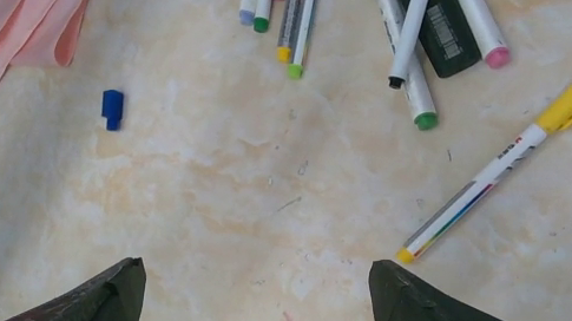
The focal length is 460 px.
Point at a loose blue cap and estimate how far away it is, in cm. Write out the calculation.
Location: (113, 109)
Opposite edges: (113, 90), (113, 130)
Size in pixels = 130 - 90 = 40 px
True size: about 3.3 cm
Distance = focal length * true size / size in pixels = 460 * 3.3 / 40 = 38.0 cm
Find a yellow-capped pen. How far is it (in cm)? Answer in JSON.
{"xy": [506, 162], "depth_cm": 24.0}
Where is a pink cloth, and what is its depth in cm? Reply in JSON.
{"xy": [11, 2], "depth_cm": 48.3}
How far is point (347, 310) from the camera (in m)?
0.28
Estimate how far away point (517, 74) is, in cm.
24.9
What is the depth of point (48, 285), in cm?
41.8
